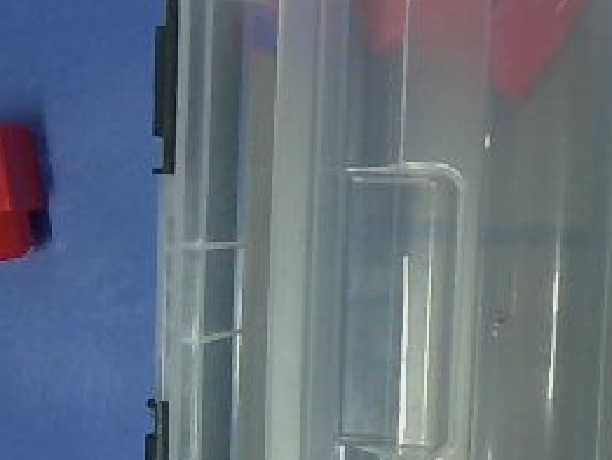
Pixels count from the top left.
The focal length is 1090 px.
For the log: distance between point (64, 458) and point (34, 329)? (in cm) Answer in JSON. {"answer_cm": 6.0}
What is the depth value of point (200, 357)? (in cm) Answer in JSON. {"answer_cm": 32.8}
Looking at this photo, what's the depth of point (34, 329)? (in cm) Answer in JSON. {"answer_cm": 51.5}
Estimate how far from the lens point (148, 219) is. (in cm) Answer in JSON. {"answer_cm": 50.1}
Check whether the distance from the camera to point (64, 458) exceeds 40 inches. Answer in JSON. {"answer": false}
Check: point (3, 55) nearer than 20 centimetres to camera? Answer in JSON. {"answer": false}
